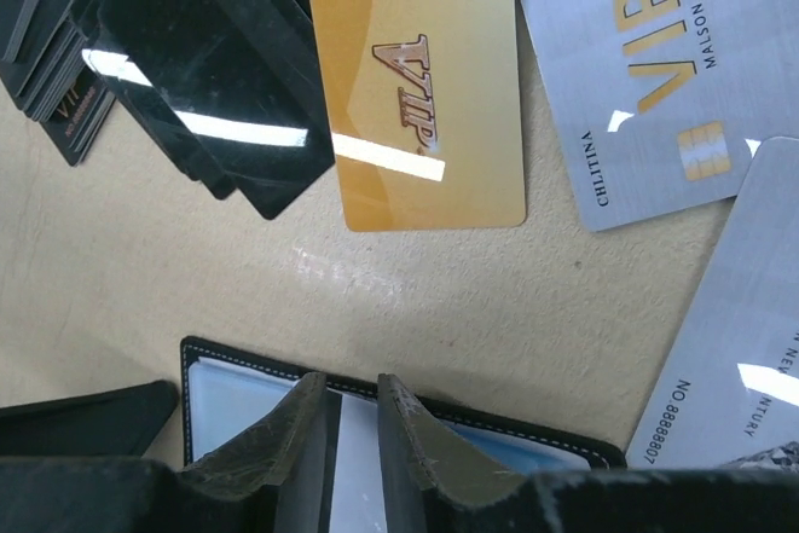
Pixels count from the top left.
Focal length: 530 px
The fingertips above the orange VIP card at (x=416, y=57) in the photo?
Nope
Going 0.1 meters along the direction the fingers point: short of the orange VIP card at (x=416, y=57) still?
Nope
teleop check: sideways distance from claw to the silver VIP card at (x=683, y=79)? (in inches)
2.9 inches to the right
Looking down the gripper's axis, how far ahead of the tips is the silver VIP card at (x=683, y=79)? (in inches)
1.1 inches
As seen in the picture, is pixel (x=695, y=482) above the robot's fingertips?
Nope
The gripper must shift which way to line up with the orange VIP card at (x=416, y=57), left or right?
Right
